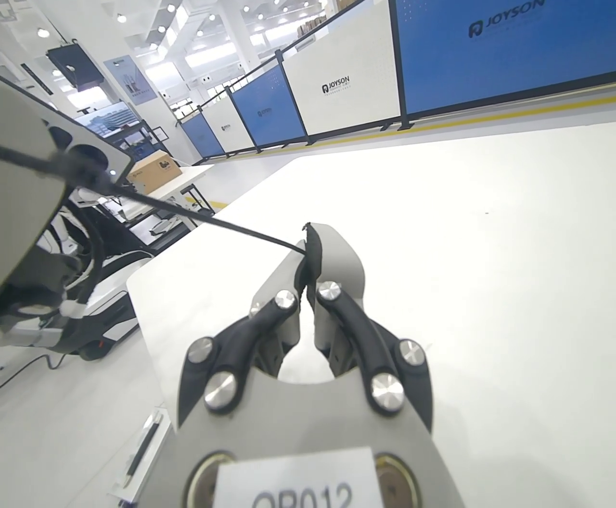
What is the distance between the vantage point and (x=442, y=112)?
2.044m

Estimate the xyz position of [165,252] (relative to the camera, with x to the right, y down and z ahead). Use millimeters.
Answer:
(-351, 24, 514)

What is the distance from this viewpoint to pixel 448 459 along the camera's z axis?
0.127 m

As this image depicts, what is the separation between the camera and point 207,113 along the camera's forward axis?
3766 mm

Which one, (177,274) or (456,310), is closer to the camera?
(456,310)

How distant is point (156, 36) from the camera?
4.259 meters

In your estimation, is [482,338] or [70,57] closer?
[482,338]

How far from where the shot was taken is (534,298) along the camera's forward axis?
17.4 cm

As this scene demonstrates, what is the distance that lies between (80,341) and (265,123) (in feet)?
10.575

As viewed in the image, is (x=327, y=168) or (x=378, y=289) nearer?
(x=378, y=289)

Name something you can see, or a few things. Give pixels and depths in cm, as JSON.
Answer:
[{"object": "cardboard box", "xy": [156, 169], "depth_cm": 140.4}]

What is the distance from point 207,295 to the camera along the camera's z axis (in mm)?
331

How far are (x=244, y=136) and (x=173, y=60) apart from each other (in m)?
2.765

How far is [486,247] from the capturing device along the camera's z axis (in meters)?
0.224

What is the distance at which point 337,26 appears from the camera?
2032 millimetres

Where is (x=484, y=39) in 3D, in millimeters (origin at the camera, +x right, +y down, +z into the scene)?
(1270, -1492, 1588)

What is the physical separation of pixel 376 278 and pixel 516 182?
223mm

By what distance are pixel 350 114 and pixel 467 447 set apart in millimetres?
2913
